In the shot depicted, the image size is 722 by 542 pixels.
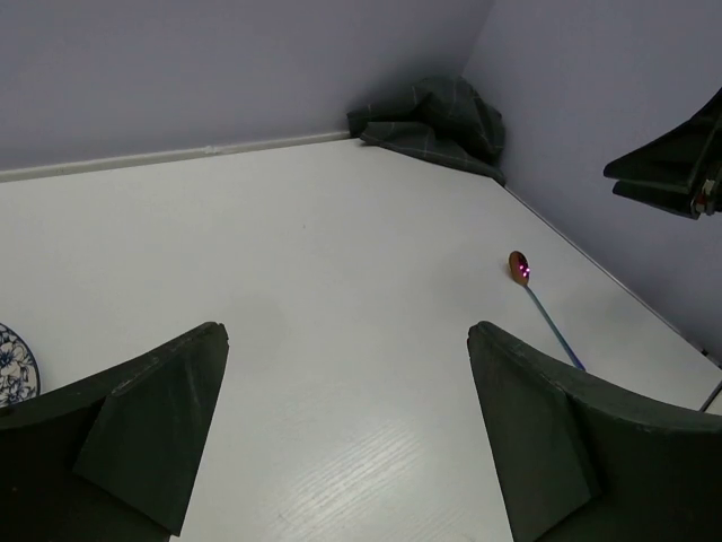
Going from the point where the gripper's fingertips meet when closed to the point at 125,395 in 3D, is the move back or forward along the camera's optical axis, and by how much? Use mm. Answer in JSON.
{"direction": "back", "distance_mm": 63}

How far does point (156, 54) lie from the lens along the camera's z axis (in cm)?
56.8

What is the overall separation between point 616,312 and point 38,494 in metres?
0.78

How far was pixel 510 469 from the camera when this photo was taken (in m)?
0.11

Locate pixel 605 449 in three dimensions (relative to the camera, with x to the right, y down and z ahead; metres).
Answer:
(0.036, 0.026, 0.065)

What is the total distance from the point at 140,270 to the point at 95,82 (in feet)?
0.85

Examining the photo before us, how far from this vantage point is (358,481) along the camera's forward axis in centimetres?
40.8

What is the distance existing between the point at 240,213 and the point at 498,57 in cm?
62.6

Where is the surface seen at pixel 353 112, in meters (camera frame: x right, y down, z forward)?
(-0.020, -0.312, 0.832)

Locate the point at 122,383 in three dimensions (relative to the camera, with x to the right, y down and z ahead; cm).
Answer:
(-5.0, 2.2, 9.0)

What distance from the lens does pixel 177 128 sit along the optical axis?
66.1cm

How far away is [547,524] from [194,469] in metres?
0.09

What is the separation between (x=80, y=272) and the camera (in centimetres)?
47.4

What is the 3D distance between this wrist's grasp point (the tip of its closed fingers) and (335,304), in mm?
393

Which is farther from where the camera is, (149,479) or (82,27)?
(82,27)

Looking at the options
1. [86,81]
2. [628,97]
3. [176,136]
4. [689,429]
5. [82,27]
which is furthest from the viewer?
[628,97]

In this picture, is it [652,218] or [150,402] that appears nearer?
[150,402]

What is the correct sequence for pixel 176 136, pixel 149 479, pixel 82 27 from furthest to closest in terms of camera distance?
pixel 176 136 → pixel 82 27 → pixel 149 479

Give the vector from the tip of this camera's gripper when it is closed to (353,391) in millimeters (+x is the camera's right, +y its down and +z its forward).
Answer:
(-5, 104, 319)

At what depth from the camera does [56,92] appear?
534mm

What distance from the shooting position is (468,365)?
0.54m

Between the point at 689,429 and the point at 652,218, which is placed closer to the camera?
the point at 689,429

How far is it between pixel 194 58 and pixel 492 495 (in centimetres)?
65.1

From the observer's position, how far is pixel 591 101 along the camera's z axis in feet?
2.52

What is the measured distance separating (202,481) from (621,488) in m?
0.38

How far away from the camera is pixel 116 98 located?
0.58 metres

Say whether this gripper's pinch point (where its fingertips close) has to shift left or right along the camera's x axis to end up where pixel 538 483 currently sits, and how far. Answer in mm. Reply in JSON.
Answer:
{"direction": "right", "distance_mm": 42}
